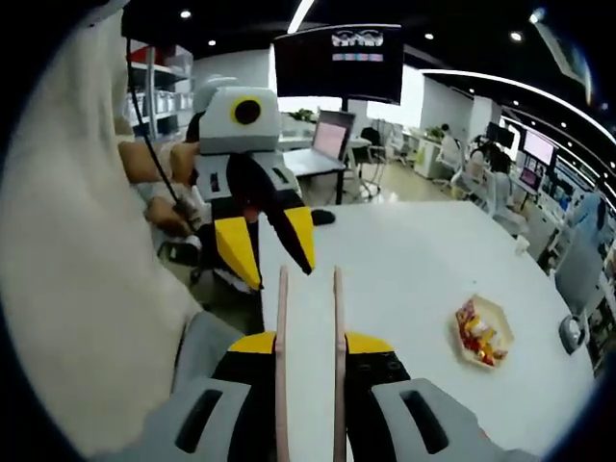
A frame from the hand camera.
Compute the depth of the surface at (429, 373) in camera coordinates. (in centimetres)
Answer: 28.5 cm
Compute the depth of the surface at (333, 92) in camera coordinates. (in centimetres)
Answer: 70.0 cm
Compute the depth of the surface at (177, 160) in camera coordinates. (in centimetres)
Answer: 19.0 cm
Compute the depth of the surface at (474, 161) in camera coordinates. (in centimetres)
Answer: 172.0 cm
